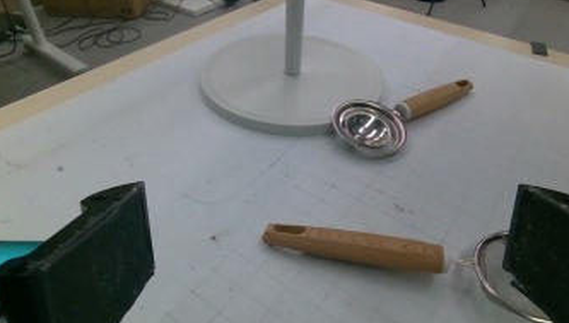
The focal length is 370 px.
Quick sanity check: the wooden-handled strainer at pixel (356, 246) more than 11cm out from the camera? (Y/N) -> Y
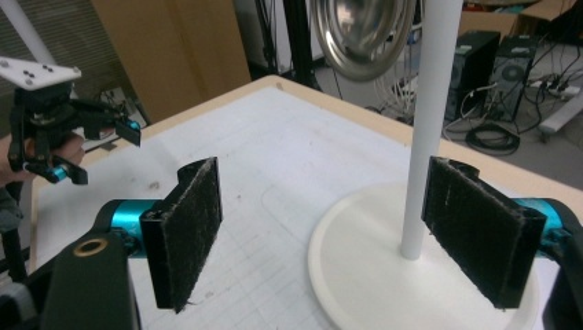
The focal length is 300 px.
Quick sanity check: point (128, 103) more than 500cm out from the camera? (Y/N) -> N
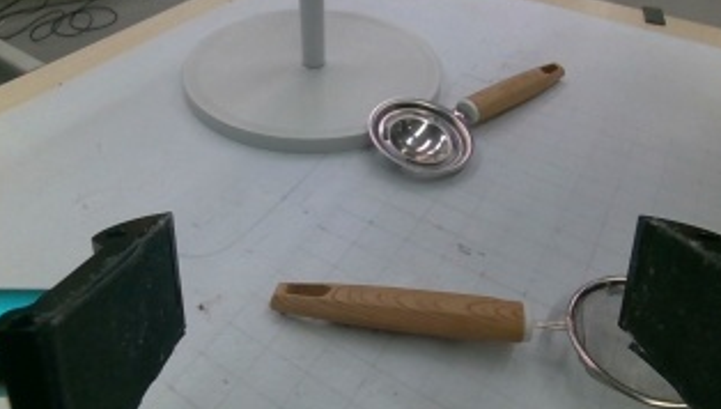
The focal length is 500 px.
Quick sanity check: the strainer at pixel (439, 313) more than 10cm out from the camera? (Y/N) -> Y
